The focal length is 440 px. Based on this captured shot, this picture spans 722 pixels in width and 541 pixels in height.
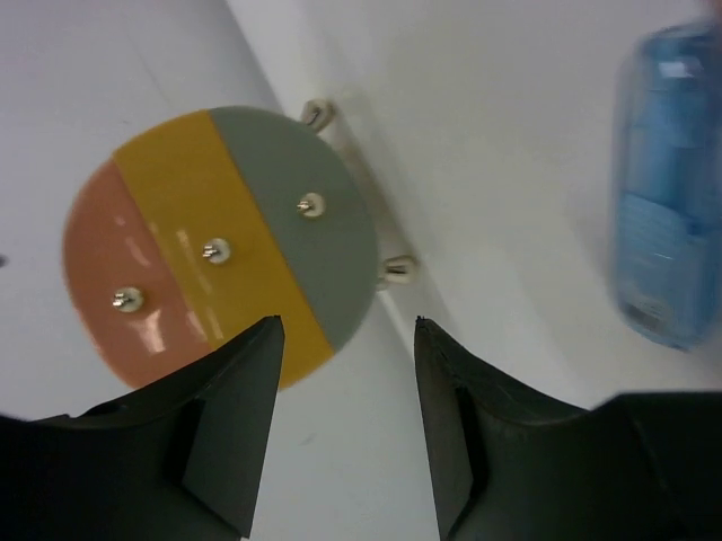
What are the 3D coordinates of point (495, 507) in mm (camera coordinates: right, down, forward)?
(20, 36, 67)

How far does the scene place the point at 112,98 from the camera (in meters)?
0.644

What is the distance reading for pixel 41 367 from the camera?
62.9 centimetres

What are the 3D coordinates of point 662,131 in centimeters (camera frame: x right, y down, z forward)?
(6.6, -3.1, 9.7)

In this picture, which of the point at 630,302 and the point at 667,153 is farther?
the point at 630,302

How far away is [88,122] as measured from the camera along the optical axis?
0.640m

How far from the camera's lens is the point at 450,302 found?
0.333m

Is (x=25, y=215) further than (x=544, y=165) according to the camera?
Yes

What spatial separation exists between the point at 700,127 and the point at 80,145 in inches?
29.41

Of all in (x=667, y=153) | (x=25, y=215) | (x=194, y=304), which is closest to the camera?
(x=667, y=153)

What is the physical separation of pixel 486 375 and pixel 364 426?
0.655 meters

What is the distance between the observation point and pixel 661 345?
0.141m

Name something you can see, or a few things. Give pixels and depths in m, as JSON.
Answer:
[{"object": "blurred blue capsule", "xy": [666, 192], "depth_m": 0.103}]

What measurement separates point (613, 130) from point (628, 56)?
1.9 cm

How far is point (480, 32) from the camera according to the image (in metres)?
0.150

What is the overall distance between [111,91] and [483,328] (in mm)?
647

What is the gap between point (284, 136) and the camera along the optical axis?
1.164 feet

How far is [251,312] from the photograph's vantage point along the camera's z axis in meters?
0.336
